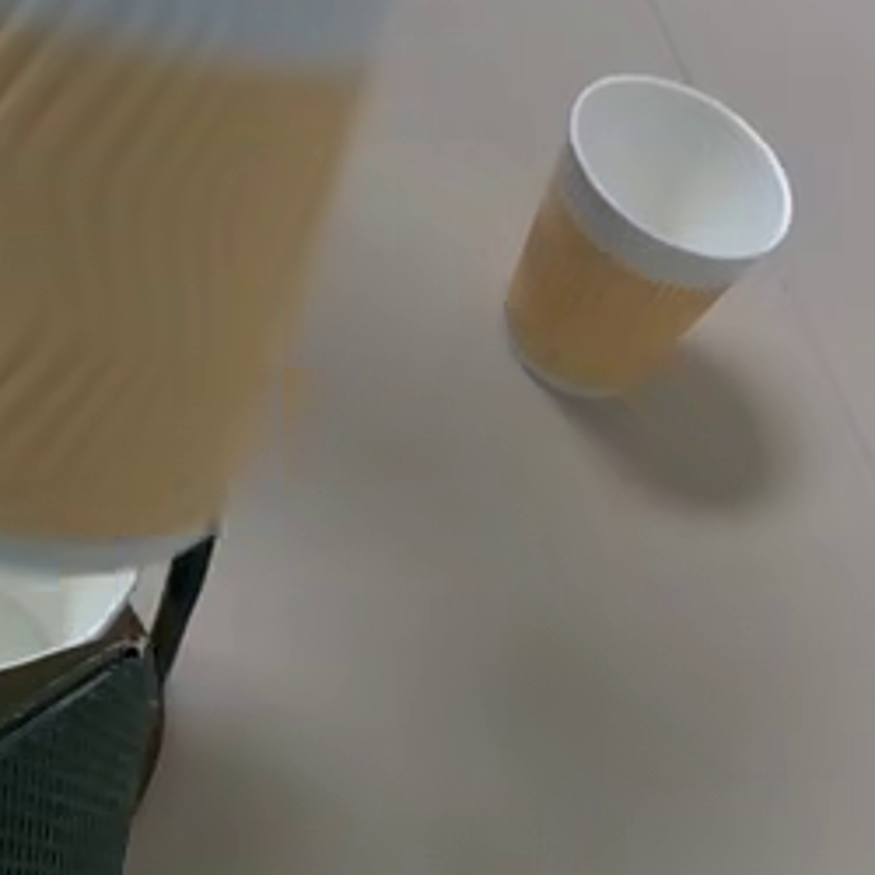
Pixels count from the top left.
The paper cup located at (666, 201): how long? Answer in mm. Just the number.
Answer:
98
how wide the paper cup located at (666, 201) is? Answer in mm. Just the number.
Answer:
62
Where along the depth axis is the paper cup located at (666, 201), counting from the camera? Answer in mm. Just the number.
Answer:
436
